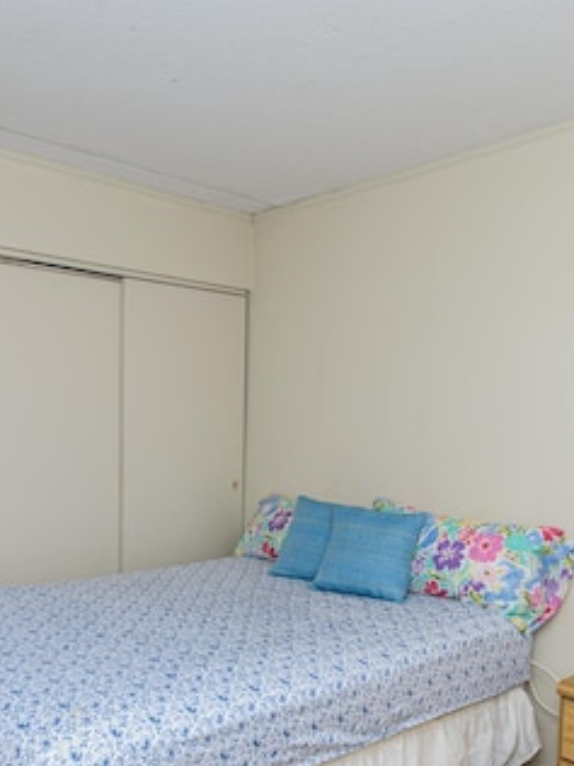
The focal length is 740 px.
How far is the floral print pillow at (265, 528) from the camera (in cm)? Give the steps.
Edges: (280, 495), (253, 558)
Physical size ~ 33.8 cm
Size in the image = sqrt((280 - 253)**2 + (558 - 495)**2) = 69 px
Distance from the camera = focal length * physical size / size in the image = 740 * 33.8 / 69 = 362.5 cm
